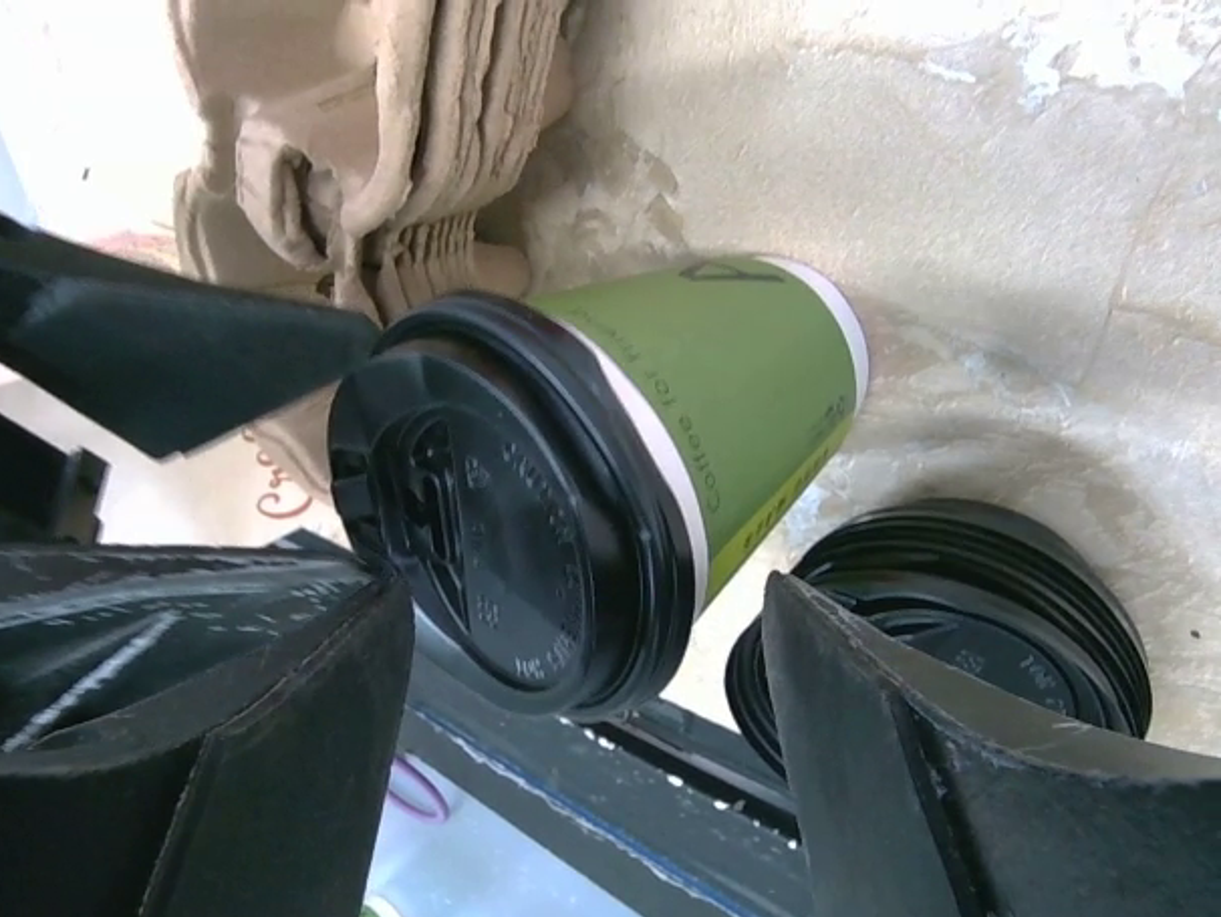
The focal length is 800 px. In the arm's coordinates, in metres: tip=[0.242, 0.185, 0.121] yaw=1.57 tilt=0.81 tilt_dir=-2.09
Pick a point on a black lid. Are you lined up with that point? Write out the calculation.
Black lid: at (516, 535)
Going straight down, the gripper lands at: (584, 591)
Gap right in the picture ≈ -0.010 m
Gap up in the picture ≈ 0.012 m
Picture right, in the arm's axes = (cos(yaw), sin(yaw)) = (cos(1.57), sin(1.57)) = (0.001, 1.000)
Picture up, in the arm's axes = (-sin(yaw), cos(yaw)) = (-1.000, 0.001)
Move = gap right * picture right + gap up * picture up = -0.010 * (0.001, 1.000) + 0.012 * (-1.000, 0.001) = (-0.012, -0.010) m
New position = tip + move = (0.242, 0.185) + (-0.012, -0.010) = (0.230, 0.175) m
Length of the move = sqrt((-0.012)^2 + (-0.010)^2) = 0.016 m
Lined up (within 0.02 m)? 0.016 < 0.02, so yes
